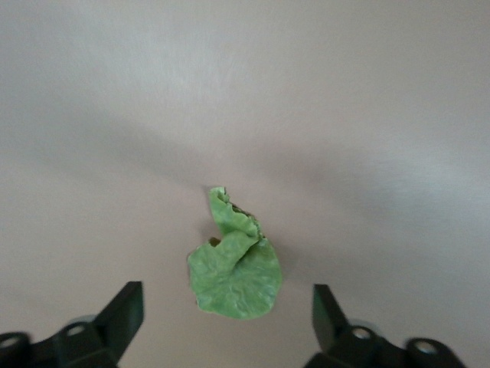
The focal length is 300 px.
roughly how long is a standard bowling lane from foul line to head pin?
60 feet, about 18 m
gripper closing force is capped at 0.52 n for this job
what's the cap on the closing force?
0.52 n
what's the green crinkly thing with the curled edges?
a leaf, maybe a piece of lettuce
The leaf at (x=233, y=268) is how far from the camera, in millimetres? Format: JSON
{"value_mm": 312}
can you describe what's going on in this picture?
a crumpled green leafy piece is lying on a plain, smooth greyish surface with soft reflections and shadows. two black gripper fingers poke in from the bottom corners, one on each side. nothing else is lying on the surface.
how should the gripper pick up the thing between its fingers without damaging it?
gently, with a light pinch
